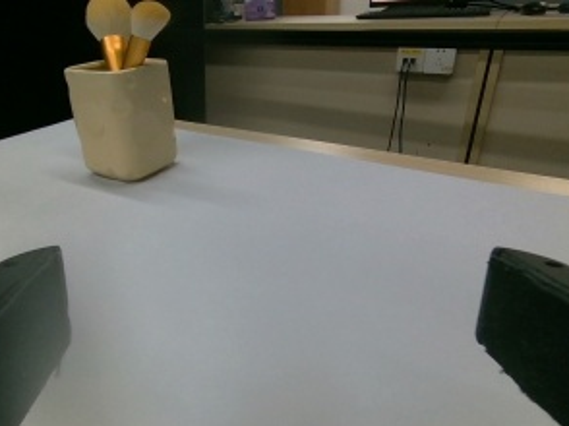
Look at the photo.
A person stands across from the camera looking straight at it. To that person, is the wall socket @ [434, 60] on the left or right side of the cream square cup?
left
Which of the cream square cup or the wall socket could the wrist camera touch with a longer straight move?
the wall socket
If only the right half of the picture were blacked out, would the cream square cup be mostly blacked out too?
no
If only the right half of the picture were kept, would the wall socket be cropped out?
no
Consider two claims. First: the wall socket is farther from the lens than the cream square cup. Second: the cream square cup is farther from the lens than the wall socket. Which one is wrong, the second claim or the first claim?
the second claim
